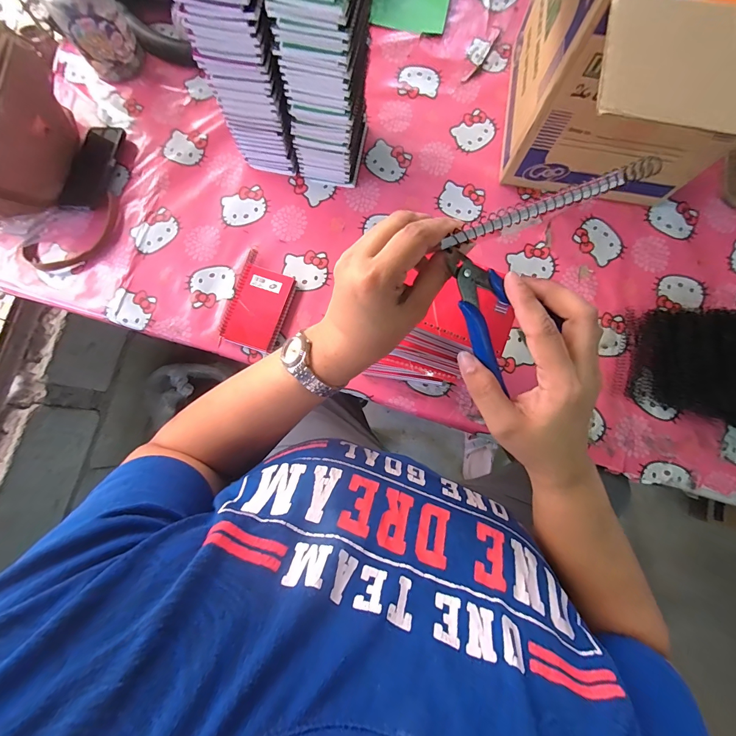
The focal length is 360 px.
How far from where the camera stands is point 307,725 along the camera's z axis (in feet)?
0.495

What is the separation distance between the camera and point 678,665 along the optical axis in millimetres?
1242

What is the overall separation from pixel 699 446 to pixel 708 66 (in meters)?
0.508

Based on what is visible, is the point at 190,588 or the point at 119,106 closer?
the point at 190,588

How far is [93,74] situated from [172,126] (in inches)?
7.68

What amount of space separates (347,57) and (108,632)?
22.08 inches

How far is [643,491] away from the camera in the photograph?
1.235 meters

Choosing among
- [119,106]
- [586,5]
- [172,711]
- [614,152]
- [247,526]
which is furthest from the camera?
[119,106]

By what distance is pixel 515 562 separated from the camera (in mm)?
262

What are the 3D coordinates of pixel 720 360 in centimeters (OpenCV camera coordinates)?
(50.7, -1.1, 51.0)

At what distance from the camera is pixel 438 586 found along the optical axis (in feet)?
0.759

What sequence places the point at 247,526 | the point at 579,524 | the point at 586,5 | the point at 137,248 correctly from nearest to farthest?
the point at 247,526
the point at 579,524
the point at 586,5
the point at 137,248

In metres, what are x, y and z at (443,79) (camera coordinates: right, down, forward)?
(0.144, -0.547, 0.673)

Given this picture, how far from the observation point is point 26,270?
2.029 feet

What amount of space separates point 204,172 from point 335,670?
2.452ft

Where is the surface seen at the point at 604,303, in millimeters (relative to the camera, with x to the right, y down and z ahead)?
(398, -109, 599)

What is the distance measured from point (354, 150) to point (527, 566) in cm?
68.0

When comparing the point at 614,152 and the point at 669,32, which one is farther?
the point at 614,152

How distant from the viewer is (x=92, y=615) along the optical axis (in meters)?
0.164

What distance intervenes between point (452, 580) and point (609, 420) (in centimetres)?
46.5

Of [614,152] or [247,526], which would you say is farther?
[614,152]

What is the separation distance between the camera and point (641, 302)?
595 millimetres

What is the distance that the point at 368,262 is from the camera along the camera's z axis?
0.218 m
